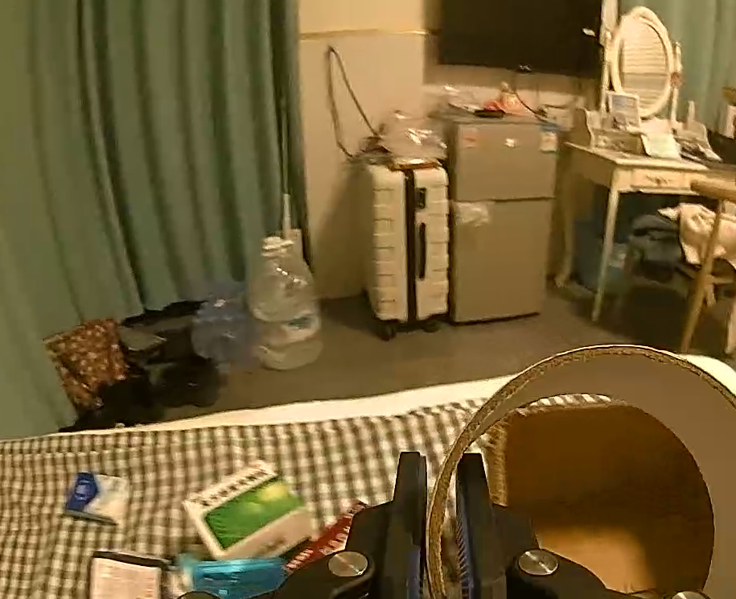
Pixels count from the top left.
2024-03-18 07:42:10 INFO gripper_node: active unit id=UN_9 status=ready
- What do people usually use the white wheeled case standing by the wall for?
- It is normally used for carrying clothes and belongings when travelling.
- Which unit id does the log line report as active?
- The log line reports the active unit id as UN_9.
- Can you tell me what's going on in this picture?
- A black gripper holds the rim of an open cardboard container over a cloth with small packages on it, in a room with green curtains, a suitcase, a small fridge and a dressing table.
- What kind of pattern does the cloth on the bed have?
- It has a checked pattern of dark and light squares.
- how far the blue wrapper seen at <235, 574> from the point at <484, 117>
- 1.66 m
